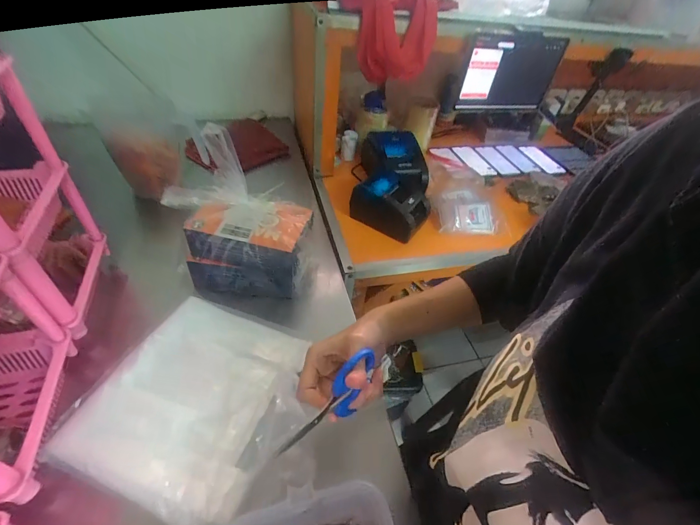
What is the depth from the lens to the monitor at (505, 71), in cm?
81.2
